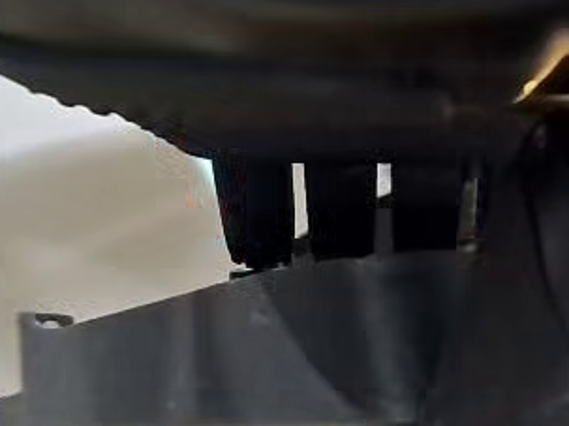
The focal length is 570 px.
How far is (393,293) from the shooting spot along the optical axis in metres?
0.092

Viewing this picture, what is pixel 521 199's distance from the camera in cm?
7.3

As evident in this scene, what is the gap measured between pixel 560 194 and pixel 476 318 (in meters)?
0.021

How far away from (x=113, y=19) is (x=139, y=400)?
3.12 inches

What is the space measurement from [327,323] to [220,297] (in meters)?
0.024

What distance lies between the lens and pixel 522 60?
62 mm

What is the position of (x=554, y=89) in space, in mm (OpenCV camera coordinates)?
(34, -16, 69)

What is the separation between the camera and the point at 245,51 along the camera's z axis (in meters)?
0.065

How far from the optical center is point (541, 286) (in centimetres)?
6.7

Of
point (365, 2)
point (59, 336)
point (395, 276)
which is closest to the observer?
point (365, 2)

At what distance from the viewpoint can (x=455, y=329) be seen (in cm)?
8.0

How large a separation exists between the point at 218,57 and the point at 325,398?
58 millimetres

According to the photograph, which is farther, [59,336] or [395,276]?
[59,336]

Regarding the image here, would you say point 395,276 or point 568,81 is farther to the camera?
point 395,276

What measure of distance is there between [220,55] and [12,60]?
0.025 m

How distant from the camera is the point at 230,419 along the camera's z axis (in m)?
0.106

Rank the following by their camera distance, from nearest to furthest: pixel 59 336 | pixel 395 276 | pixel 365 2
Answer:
pixel 365 2 → pixel 395 276 → pixel 59 336

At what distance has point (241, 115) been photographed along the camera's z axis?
0.076m

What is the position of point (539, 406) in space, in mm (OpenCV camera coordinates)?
(33, 25, 67)

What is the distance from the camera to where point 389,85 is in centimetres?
6.7

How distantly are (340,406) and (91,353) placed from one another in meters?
0.060

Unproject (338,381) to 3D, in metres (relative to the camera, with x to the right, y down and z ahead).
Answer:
(0.009, 0.029, 0.094)
